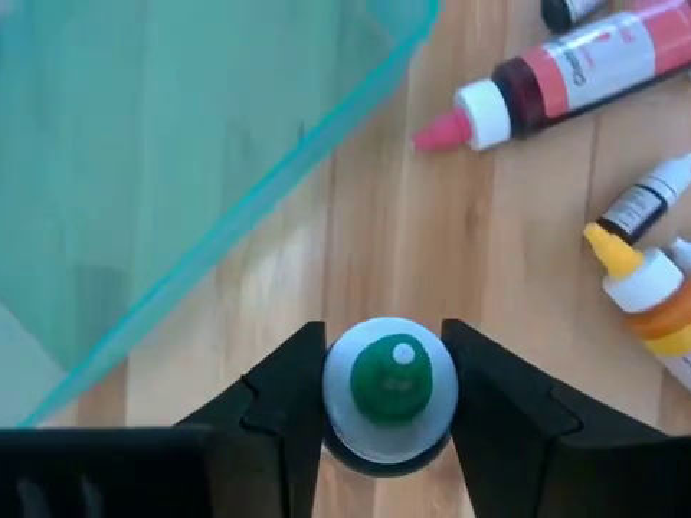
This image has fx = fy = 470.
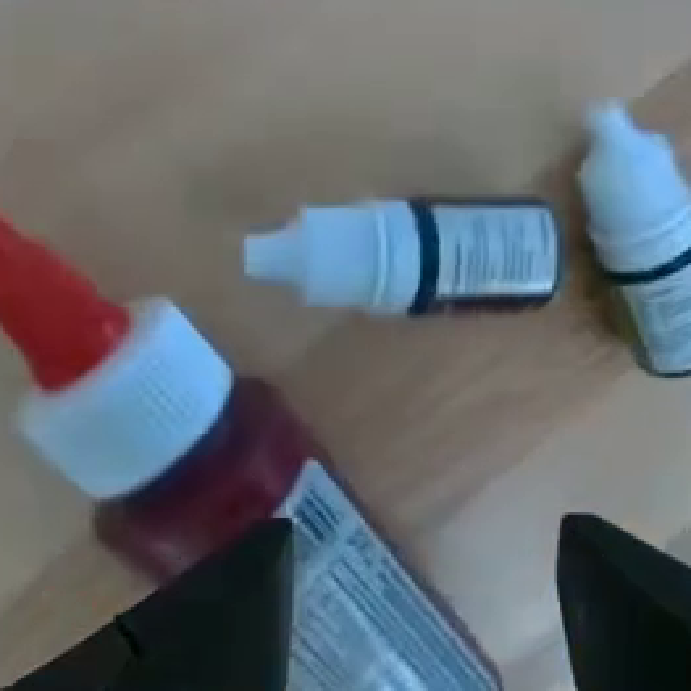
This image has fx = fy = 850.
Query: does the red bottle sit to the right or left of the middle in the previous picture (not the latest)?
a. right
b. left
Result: a
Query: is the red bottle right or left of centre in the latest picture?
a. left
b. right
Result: a
